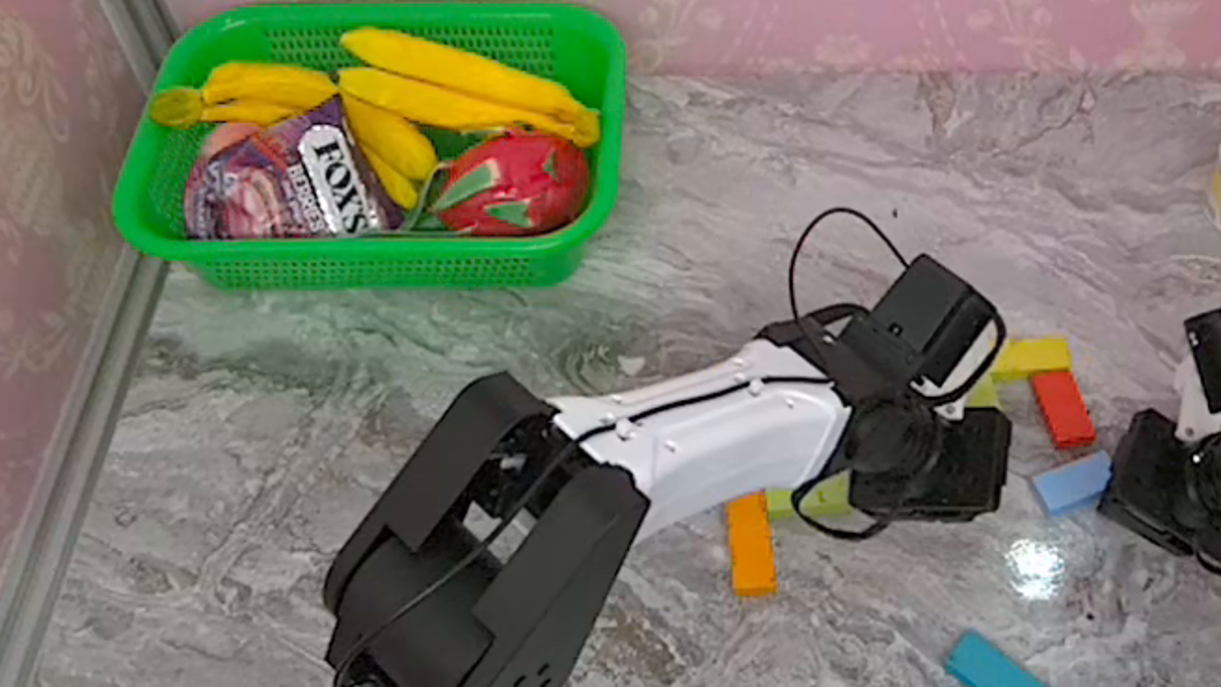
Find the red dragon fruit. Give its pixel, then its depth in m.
(505, 183), 1.052 m
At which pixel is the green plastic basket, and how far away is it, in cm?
(155, 187), 107.2 cm
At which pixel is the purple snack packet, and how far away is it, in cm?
(309, 179), 107.5 cm
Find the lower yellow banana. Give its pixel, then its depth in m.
(399, 161), 1.113 m
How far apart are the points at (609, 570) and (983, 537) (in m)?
0.472
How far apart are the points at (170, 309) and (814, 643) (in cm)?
57.4
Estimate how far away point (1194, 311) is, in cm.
108.7
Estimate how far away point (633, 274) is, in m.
1.107
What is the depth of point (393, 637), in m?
0.544
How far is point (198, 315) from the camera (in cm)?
108.6
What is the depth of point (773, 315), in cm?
108.4
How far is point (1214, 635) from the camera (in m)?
0.917
